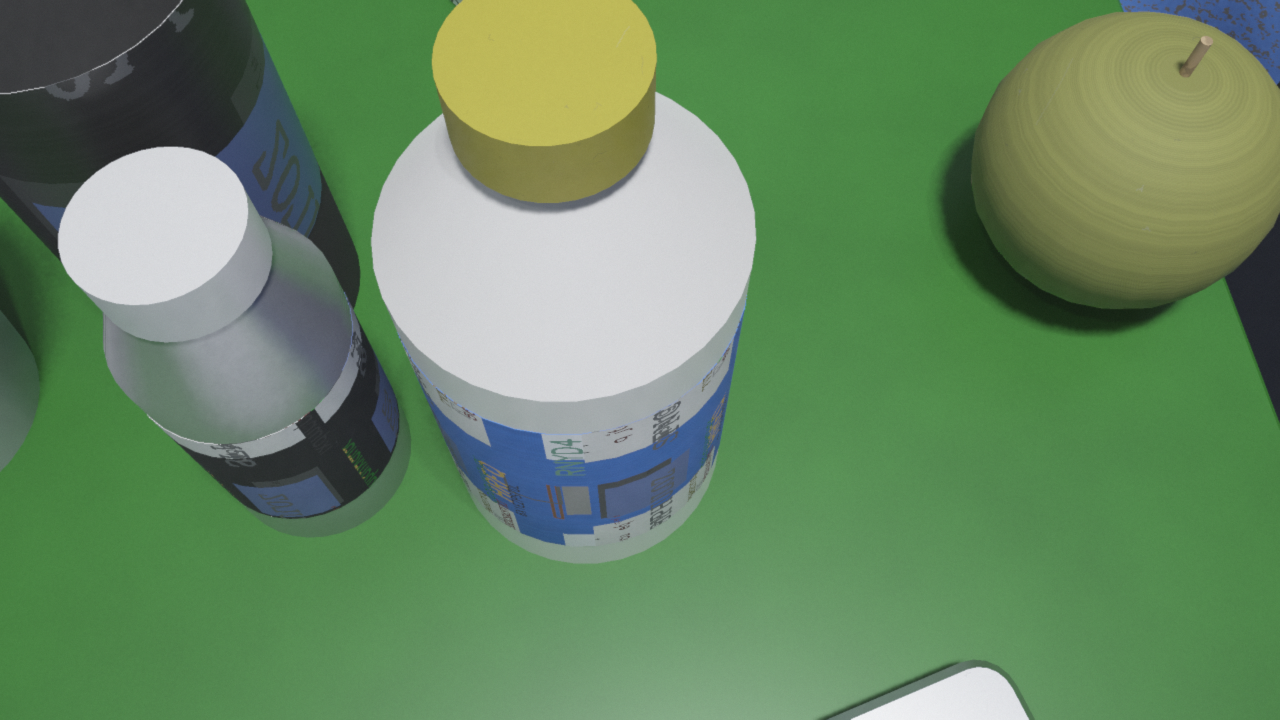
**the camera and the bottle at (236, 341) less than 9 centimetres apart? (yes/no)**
No

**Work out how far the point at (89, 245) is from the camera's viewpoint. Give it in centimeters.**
~17.4 centimetres

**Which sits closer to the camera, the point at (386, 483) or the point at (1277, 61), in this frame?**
The point at (386, 483)

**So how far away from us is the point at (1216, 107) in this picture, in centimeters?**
~23.4 centimetres

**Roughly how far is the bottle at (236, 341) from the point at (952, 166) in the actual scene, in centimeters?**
~20.4 centimetres

